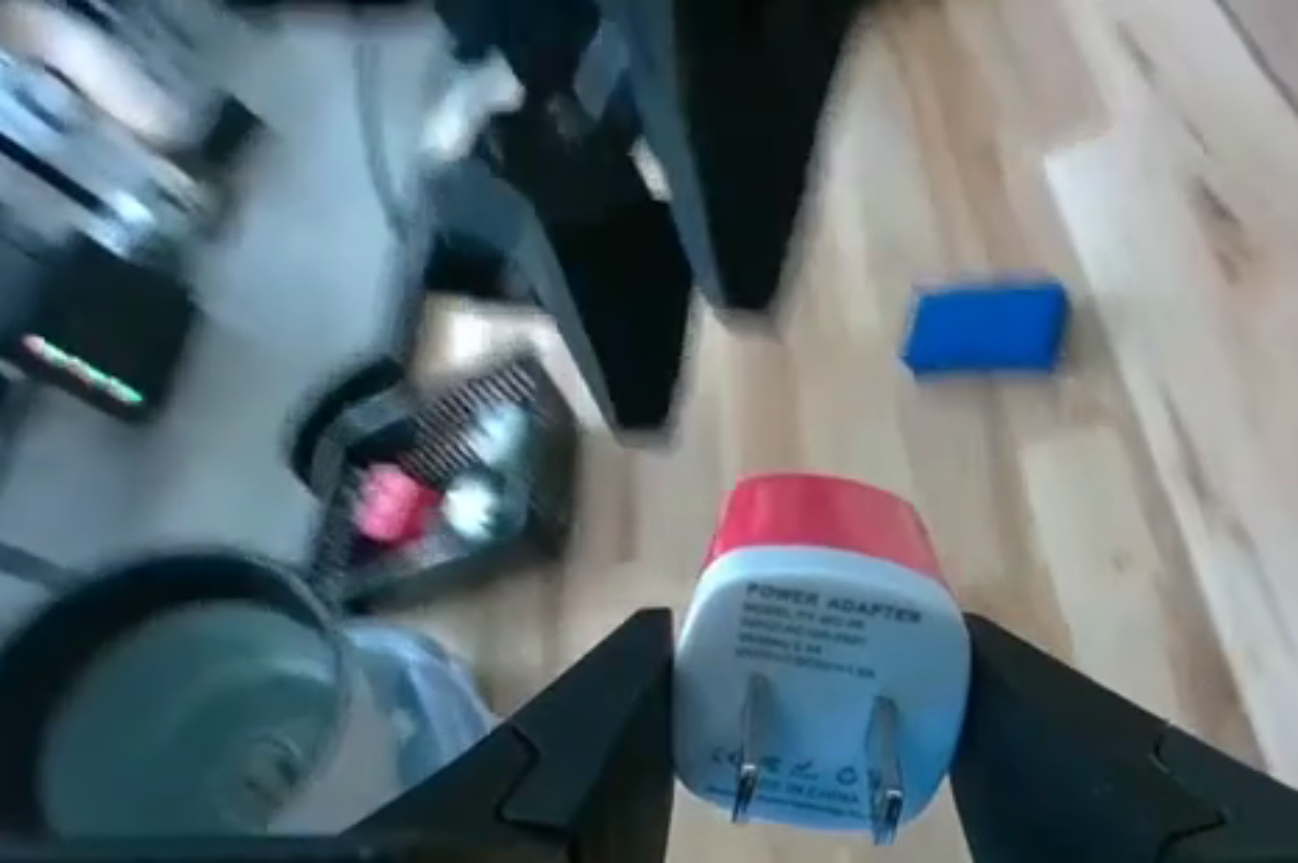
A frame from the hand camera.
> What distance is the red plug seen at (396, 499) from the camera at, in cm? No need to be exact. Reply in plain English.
The distance from the camera to the red plug seen at (396, 499) is 48 cm.
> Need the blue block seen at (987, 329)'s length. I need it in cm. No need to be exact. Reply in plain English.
The real-world length of the blue block seen at (987, 329) comes to approximately 6 cm.
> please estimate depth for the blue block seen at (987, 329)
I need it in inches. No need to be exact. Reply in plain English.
The estimated depth of the blue block seen at (987, 329) from the camera is 14 in.
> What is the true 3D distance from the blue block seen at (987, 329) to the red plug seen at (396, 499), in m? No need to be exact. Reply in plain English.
The straight-line distance between the blue block seen at (987, 329) and the red plug seen at (396, 499) is 0.31 m.
